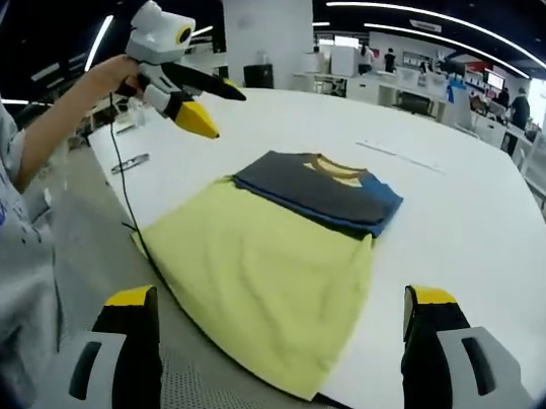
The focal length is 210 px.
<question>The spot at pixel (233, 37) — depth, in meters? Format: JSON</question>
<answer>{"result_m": 2.514}</answer>
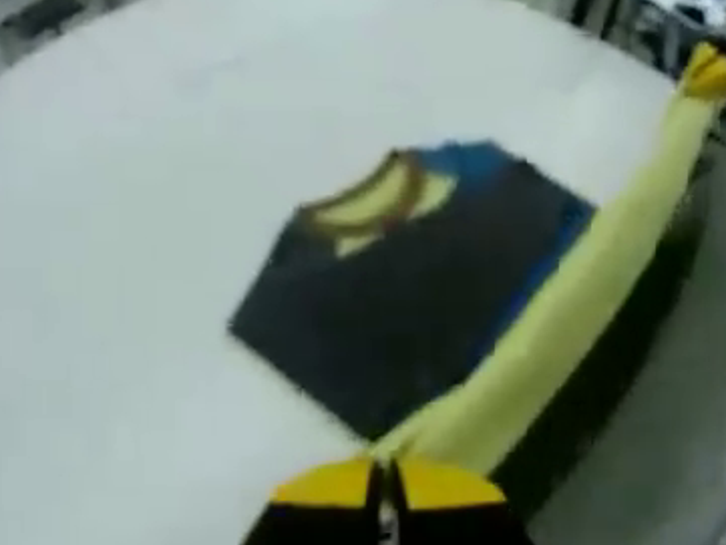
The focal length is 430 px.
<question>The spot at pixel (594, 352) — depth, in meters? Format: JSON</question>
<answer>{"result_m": 0.299}</answer>
